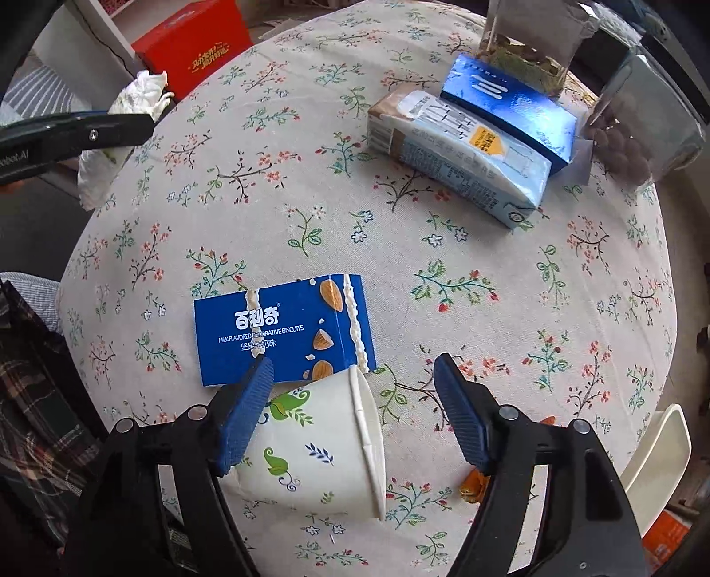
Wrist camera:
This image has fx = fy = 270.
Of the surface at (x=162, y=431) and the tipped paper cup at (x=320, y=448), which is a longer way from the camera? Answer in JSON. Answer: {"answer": "tipped paper cup at (x=320, y=448)"}
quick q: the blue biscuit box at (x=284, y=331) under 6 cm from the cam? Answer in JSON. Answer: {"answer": false}
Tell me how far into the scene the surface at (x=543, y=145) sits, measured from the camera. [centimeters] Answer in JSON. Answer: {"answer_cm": 13.1}
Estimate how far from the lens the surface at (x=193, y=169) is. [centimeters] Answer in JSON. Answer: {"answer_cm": 19.3}
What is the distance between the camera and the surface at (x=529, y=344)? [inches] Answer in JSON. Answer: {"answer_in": 5.8}
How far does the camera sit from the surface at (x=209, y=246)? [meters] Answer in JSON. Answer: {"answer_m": 0.176}
